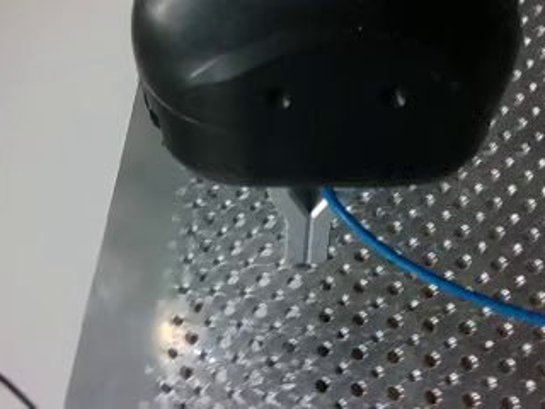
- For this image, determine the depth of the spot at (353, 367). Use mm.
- The z-distance from the camera to the spot at (353, 367) is 295 millimetres.
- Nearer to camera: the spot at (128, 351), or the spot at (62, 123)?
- Checking the spot at (128, 351) against the spot at (62, 123), the one with less depth is the spot at (128, 351).
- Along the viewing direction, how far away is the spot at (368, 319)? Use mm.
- The depth of the spot at (368, 319) is 306 millimetres.
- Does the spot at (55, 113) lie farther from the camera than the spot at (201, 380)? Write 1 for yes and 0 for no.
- 1
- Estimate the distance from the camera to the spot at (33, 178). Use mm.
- From the viewpoint of this photo, the spot at (33, 178) is 378 millimetres away.
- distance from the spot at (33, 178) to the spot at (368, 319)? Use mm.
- The distance separating the spot at (33, 178) and the spot at (368, 319) is roughly 258 millimetres.
